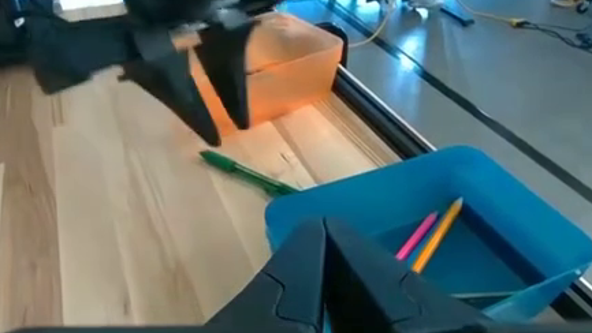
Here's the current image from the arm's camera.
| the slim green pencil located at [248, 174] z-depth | 413 mm |
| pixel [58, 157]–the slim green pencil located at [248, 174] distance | 187 mm |
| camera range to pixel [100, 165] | 415 mm |
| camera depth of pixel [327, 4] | 3247 mm |
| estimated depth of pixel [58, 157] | 421 mm |
